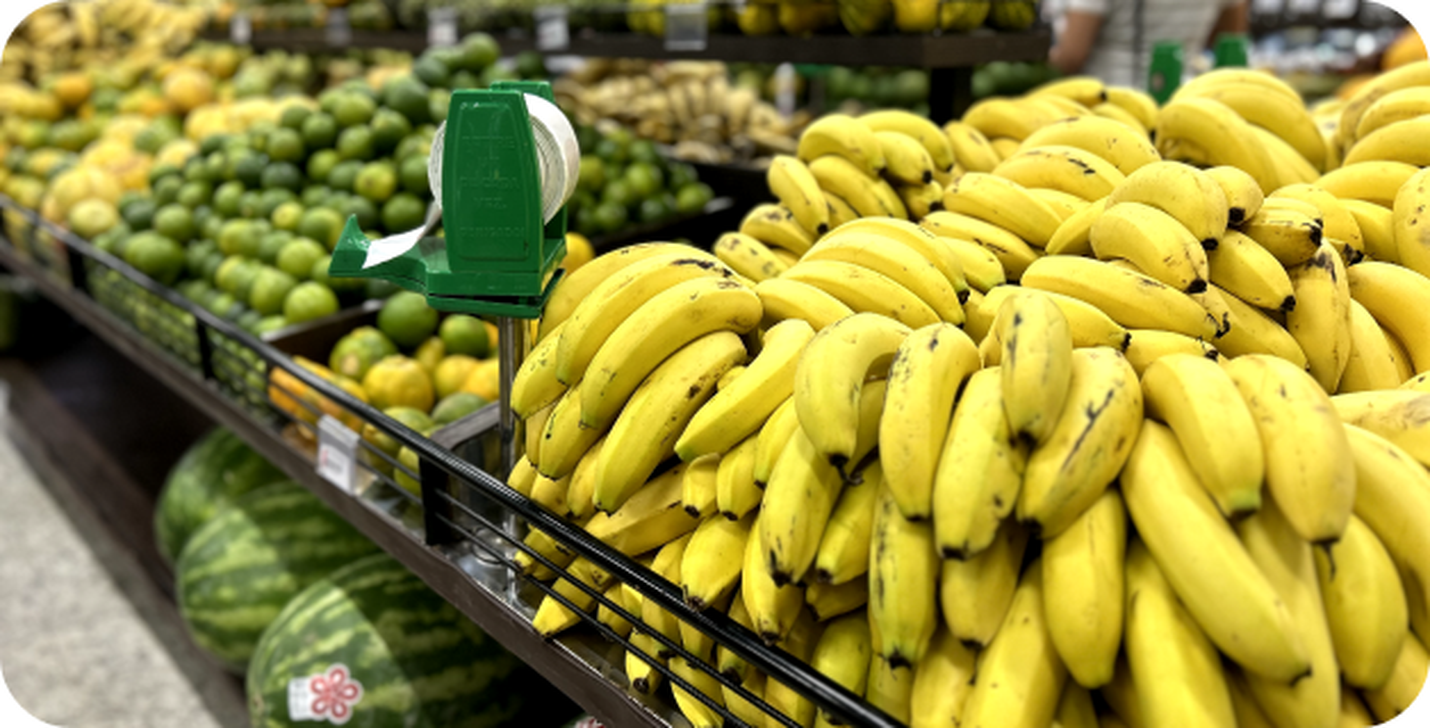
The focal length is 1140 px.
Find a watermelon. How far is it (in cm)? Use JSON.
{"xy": [258, 565], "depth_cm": 136.1}
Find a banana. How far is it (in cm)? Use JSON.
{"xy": [1207, 560], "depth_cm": 65.5}
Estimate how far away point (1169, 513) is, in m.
0.670
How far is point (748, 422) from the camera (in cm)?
78.6
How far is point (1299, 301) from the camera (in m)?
0.855
